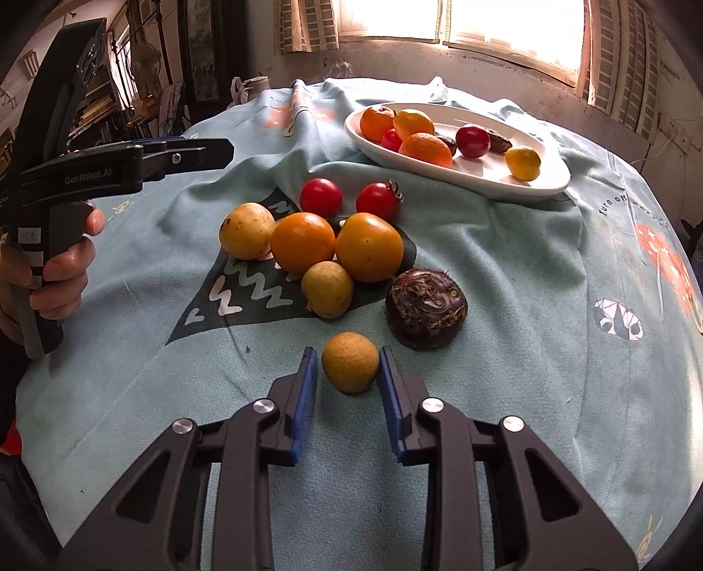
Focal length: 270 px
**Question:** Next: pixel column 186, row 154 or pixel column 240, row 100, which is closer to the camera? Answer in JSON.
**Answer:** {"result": "pixel column 186, row 154"}

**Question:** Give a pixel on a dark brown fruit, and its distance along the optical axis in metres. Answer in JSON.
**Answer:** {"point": [426, 308], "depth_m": 0.122}

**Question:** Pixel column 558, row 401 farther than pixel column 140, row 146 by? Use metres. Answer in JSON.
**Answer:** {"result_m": 0.025}

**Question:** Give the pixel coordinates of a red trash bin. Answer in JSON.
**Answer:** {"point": null}

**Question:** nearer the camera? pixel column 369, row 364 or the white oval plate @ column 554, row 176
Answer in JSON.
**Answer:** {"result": "pixel column 369, row 364"}

